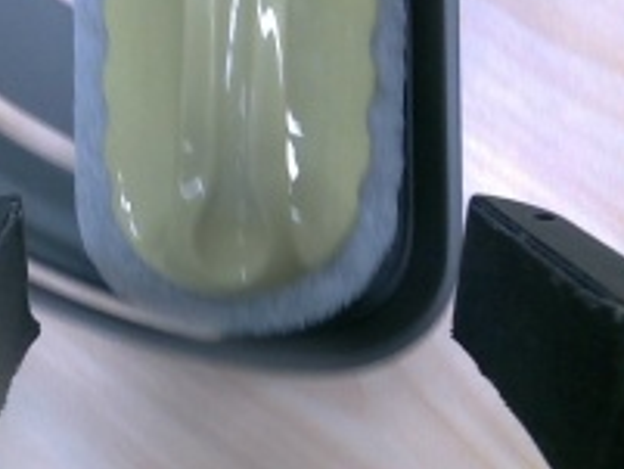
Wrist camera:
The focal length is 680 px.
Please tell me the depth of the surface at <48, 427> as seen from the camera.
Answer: 19.2 centimeters
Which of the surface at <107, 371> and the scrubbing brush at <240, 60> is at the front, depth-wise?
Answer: the scrubbing brush at <240, 60>
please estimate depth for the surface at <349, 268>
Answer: 16.5 centimeters
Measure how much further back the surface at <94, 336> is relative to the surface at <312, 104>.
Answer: 4.1 centimeters
